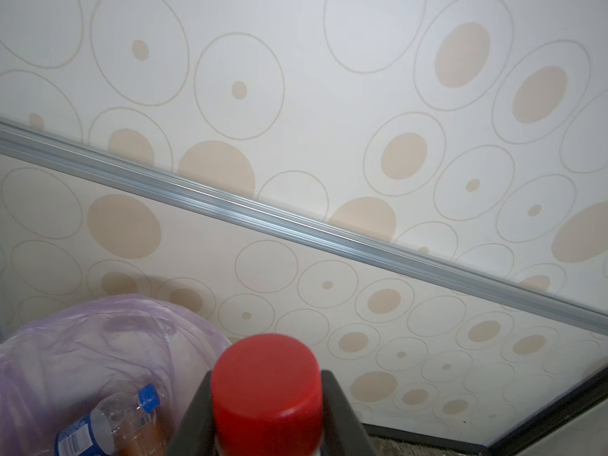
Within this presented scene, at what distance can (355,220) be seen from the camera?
1.370 feet

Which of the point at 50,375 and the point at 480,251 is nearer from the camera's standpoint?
the point at 50,375

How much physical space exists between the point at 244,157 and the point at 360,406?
61.7 centimetres

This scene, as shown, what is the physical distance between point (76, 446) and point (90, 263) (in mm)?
231

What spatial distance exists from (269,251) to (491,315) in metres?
0.435

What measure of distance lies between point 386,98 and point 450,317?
0.409 m

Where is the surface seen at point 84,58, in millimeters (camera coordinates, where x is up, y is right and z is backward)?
(175, -242, -273)

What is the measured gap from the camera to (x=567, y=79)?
35.9 centimetres

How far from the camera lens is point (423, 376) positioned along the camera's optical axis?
0.639 meters

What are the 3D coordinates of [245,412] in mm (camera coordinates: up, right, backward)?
(-41, -14, -63)

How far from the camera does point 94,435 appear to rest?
0.300m

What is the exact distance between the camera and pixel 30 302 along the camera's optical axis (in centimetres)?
41.8

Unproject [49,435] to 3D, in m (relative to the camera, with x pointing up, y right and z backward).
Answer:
(-0.243, -0.317, -0.297)

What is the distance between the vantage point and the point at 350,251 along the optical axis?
1.330 feet

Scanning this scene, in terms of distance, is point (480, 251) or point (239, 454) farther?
point (480, 251)

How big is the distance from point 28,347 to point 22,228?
8.43 inches

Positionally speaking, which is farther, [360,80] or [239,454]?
[360,80]

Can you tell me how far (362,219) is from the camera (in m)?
0.418

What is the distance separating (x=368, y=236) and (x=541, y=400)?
656mm

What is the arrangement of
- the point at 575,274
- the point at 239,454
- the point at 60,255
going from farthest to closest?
the point at 575,274 → the point at 60,255 → the point at 239,454

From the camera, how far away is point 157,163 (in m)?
0.338

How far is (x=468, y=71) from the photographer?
0.338m

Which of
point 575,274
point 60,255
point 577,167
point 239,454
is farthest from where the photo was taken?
point 575,274
